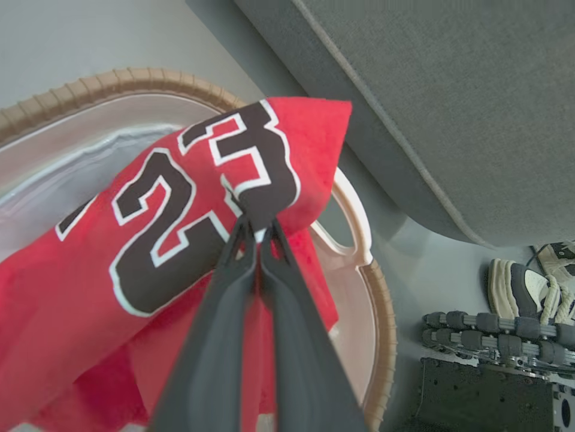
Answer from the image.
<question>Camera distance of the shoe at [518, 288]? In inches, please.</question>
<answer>21.6 inches</answer>
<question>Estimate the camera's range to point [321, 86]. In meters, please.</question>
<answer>0.324 meters</answer>
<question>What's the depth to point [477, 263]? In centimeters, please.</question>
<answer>60.2 centimeters</answer>
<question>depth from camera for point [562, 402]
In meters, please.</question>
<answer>0.282 meters</answer>
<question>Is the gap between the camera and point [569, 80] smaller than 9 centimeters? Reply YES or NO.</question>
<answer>NO</answer>
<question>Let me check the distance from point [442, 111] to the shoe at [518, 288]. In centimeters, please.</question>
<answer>44.0 centimeters</answer>
